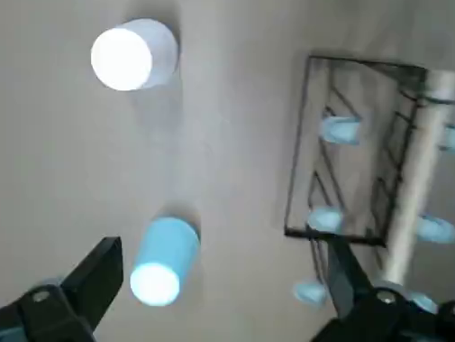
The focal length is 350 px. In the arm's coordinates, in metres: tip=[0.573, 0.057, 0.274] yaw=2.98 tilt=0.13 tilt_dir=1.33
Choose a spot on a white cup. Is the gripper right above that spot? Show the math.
White cup: at (132, 55)
Going straight down, the gripper lands at: (244, 114)
Gap right in the image ≈ -0.100 m
Gap up in the image ≈ 0.075 m
Image right, in the arm's axes = (cos(yaw), sin(yaw)) = (cos(2.98), sin(2.98)) = (-0.987, 0.161)
Image up, in the arm's axes = (-sin(yaw), cos(yaw)) = (-0.161, -0.987)
Move = gap right * image right + gap up * image up = -0.100 * (-0.987, 0.161) + 0.075 * (-0.161, -0.987) = (0.087, -0.090) m
Target = tip + move = (0.573, 0.057) + (0.087, -0.090) = (0.660, -0.033) m
Length of the move = sqrt(0.087^2 + (-0.090)^2) = 0.125 m
Lined up (within 0.02 m)? 0.125 >= 0.02, so no
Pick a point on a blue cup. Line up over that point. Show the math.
Blue cup: at (166, 261)
Going straight down, the gripper lands at: (244, 114)
Gap right in the image ≈ -0.086 m
Gap up in the image ≈ -0.149 m
Image right, in the arm's axes = (cos(yaw), sin(yaw)) = (cos(2.98), sin(2.98)) = (-0.987, 0.161)
Image up, in the arm's axes = (-sin(yaw), cos(yaw)) = (-0.161, -0.987)
Move = gap right * image right + gap up * image up = -0.086 * (-0.987, 0.161) + (-0.149) * (-0.161, -0.987) = (0.109, 0.133) m
Target = tip + move = (0.573, 0.057) + (0.109, 0.133) = (0.682, 0.190) m
Length of the move = sqrt(0.109^2 + 0.133^2) = 0.172 m
Lined up already (within 0.02 m)? 0.172 >= 0.02, so no
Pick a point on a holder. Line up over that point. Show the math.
Holder: at (380, 153)
Going straight down, the gripper lands at: (244, 114)
Gap right in the image ≈ 0.167 m
Gap up in the image ≈ -0.050 m
Image right, in the arm's axes = (cos(yaw), sin(yaw)) = (cos(2.98), sin(2.98)) = (-0.987, 0.161)
Image up, in the arm's axes = (-sin(yaw), cos(yaw)) = (-0.161, -0.987)
Move = gap right * image right + gap up * image up = 0.167 * (-0.987, 0.161) + (-0.050) * (-0.161, -0.987) = (-0.157, 0.076) m
Target = tip + move = (0.573, 0.057) + (-0.157, 0.076) = (0.416, 0.133) m
Length of the move = sqrt((-0.157)^2 + 0.076^2) = 0.174 m
Lined up already (within 0.02 m)? 0.174 >= 0.02, so no
